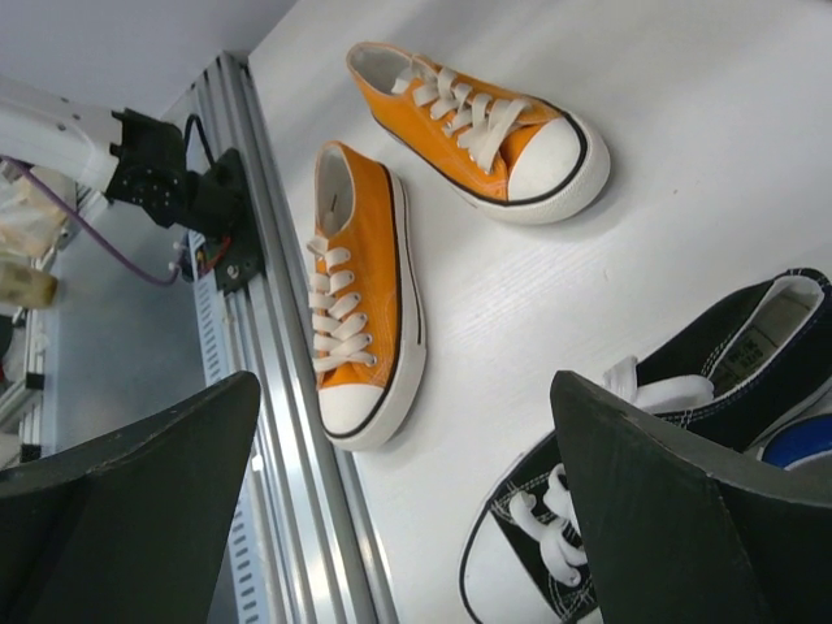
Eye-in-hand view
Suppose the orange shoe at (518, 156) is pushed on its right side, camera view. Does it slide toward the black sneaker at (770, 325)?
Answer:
No.
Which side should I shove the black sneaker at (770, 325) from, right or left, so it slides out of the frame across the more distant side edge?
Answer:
Right.
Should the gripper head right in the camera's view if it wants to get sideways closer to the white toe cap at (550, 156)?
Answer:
Yes.
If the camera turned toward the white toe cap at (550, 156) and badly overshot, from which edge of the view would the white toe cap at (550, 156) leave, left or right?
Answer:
Left.
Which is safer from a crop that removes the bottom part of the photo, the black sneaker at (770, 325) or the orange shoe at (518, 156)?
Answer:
The orange shoe.
